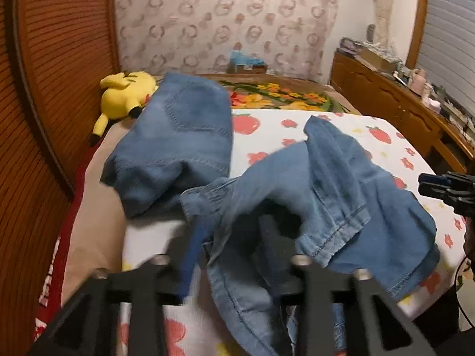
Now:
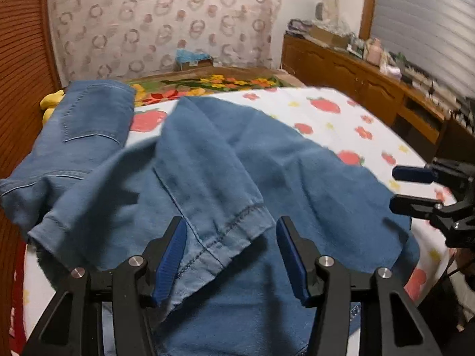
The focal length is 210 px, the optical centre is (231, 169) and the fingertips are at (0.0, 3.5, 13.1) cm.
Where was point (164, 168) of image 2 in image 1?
[313, 174]
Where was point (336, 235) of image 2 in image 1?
[395, 232]
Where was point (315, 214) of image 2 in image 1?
[384, 218]
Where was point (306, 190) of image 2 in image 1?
[379, 201]
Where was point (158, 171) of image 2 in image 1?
[309, 176]
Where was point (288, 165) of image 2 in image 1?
[369, 183]
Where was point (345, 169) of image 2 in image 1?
[400, 190]
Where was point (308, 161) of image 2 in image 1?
[380, 182]
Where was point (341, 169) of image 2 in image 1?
[398, 190]
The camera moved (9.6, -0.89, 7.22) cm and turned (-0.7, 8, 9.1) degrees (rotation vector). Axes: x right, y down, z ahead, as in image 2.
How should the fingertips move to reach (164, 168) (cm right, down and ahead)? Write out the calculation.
Same point in image 1: (313, 174)
Lens distortion: small
Corrected for the turn = (313, 174) rotated by (0.7, -8, -9.1) degrees = (280, 161)
Parallax in x = 280 - 164 = 116 px
Pixels from centre = 280 - 231 = 49 px
Depth = (focal length * move right - pixels from centre * move ahead) / parallax = (210 * 9.6 - 49 * 7.22) / 116 = (2016 - 353.78) / 116 = 1662.22 / 116 = 14.3 cm
Right of the camera ≈ -4.8 cm
Down from the camera ≈ -0.1 cm
From the fingertips = (right, down, depth) - fingertips = (-4.8, -0.1, 14.3) - (0.0, 3.5, 13.1) = (-4.8, -3.6, 1.2) cm
Between the fingers? no
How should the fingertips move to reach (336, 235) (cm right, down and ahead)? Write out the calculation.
Same point in image 1: (395, 232)
Lens distortion: too large to triangulate
Estimated depth ≈ 14.2 cm
Right of the camera ≈ 8.1 cm
Down from the camera ≈ 5.1 cm
From the fingertips = (right, down, depth) - fingertips = (8.1, 5.1, 14.2) - (0.0, 3.5, 13.1) = (8.1, 1.6, 1.1) cm
Between the fingers? no
